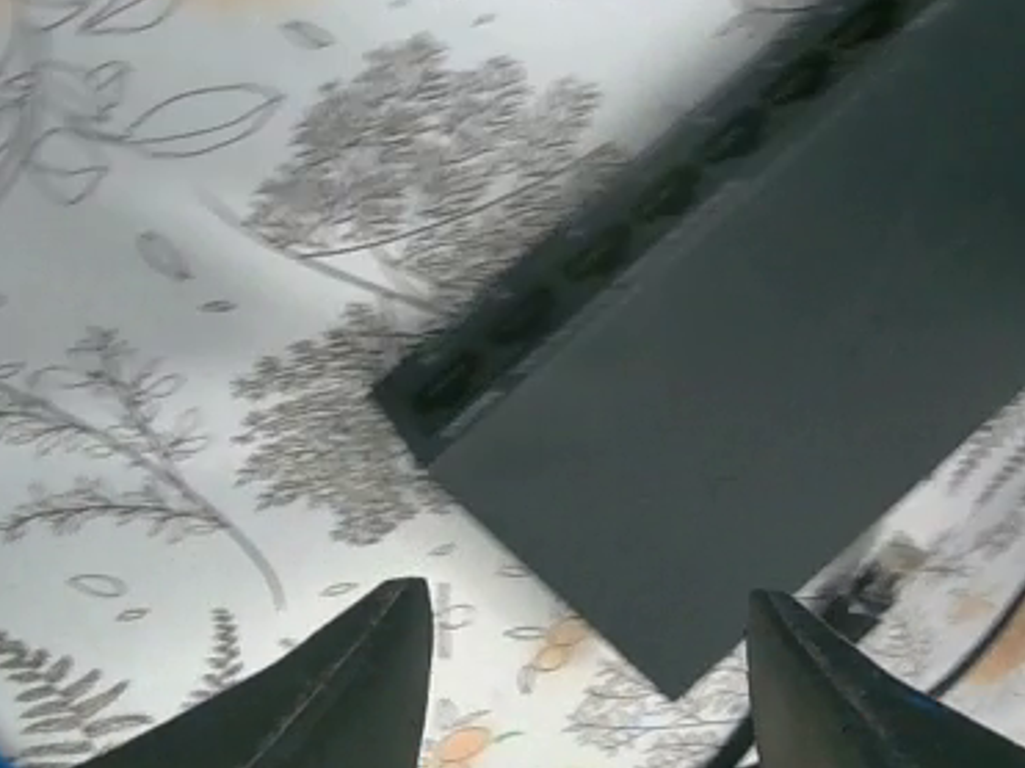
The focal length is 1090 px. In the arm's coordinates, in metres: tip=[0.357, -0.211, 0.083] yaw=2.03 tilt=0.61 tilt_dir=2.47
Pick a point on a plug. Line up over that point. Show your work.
Plug: pixel (888, 559)
Going straight down, the gripper lands at: (468, 481)
Gap right in the image ≈ 0.133 m
Gap up in the image ≈ -0.092 m
Image right, in the arm's axes = (cos(yaw), sin(yaw)) = (cos(2.03), sin(2.03)) = (-0.443, 0.896)
Image up, in the arm's axes = (-sin(yaw), cos(yaw)) = (-0.896, -0.443)
Move = gap right * image right + gap up * image up = 0.133 * (-0.443, 0.896) + (-0.092) * (-0.896, -0.443) = (0.024, 0.160) m
Target = tip + move = (0.357, -0.211) + (0.024, 0.160) = (0.381, -0.051) m
Length of the move = sqrt(0.024^2 + 0.160^2) = 0.162 m
Already lined up (within 0.02 m)? 0.162 >= 0.02, so no
